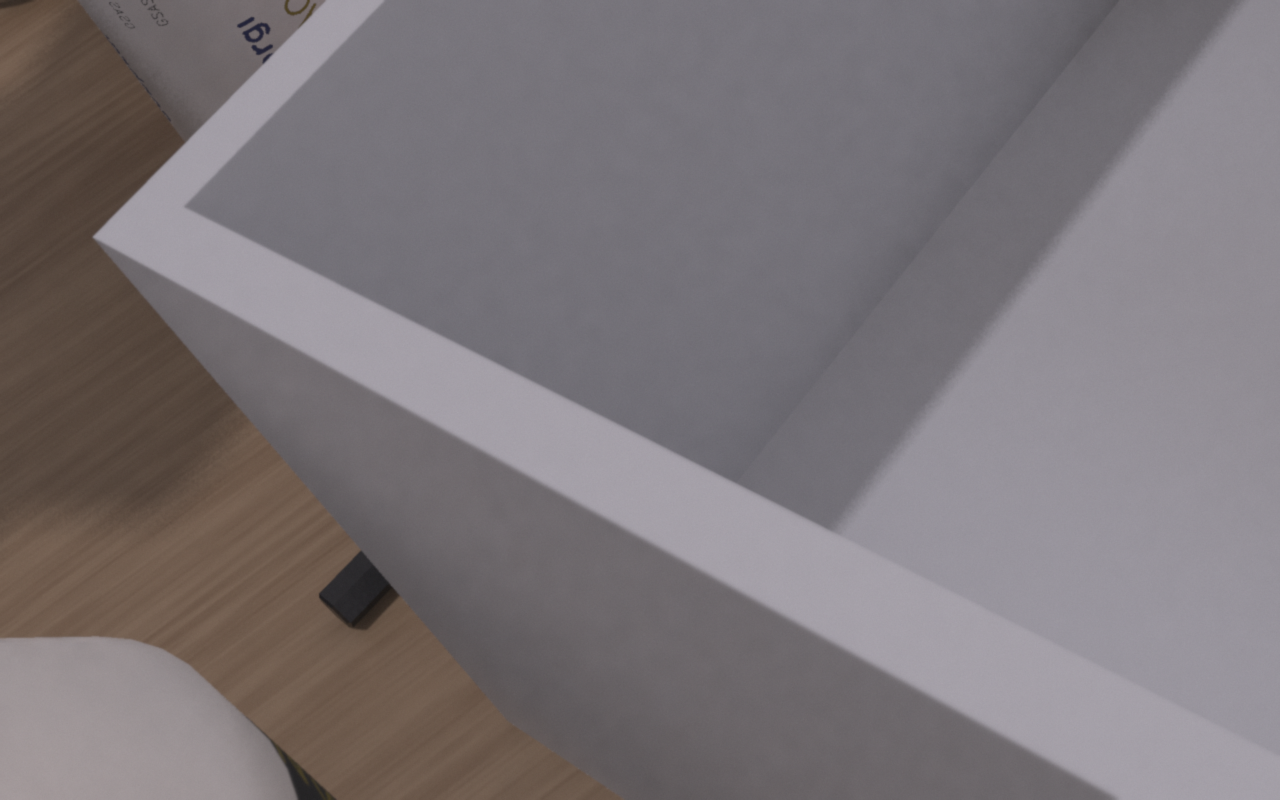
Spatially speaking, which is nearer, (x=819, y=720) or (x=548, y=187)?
(x=819, y=720)

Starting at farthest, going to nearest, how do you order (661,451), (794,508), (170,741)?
(794,508), (170,741), (661,451)

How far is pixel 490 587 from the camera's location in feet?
0.712

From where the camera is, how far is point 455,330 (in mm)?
244

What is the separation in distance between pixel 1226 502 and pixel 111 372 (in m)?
0.226

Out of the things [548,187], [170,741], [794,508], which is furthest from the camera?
[794,508]

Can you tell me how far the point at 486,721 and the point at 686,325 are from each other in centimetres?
7.3

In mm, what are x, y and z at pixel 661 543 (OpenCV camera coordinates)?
(2, 12, 155)

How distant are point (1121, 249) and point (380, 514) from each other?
5.64 inches

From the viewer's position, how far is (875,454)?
0.299m

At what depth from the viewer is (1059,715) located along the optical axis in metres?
0.133

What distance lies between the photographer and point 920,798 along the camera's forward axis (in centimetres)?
16.4

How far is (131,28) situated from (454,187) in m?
0.127

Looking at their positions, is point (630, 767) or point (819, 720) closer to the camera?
point (819, 720)

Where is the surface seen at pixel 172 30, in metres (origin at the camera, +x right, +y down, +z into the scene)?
(-0.084, -0.066, 0.331)

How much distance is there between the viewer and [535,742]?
0.292 meters

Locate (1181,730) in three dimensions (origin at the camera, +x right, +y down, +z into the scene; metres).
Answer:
(0.038, 0.023, 0.129)

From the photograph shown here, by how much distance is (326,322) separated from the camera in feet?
0.609

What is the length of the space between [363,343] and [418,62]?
0.177ft

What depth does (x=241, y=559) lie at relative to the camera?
338 millimetres

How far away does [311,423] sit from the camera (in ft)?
0.688

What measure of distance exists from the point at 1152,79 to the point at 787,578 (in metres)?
0.208
